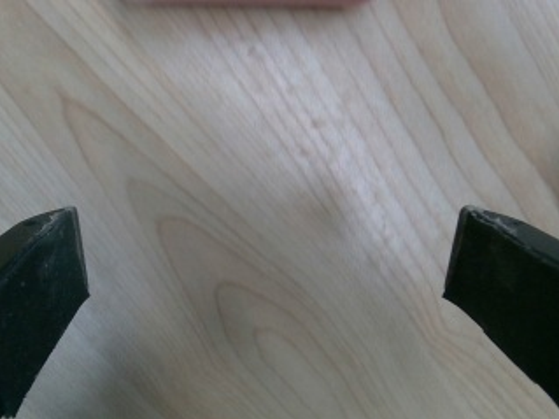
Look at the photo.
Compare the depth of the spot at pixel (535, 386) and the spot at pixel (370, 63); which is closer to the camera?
the spot at pixel (370, 63)
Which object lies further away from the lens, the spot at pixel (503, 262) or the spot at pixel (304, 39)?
the spot at pixel (304, 39)
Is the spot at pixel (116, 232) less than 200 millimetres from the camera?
yep
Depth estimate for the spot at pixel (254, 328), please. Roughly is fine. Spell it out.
one hundred twenty-four millimetres
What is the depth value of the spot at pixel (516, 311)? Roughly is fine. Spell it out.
seventy-four millimetres
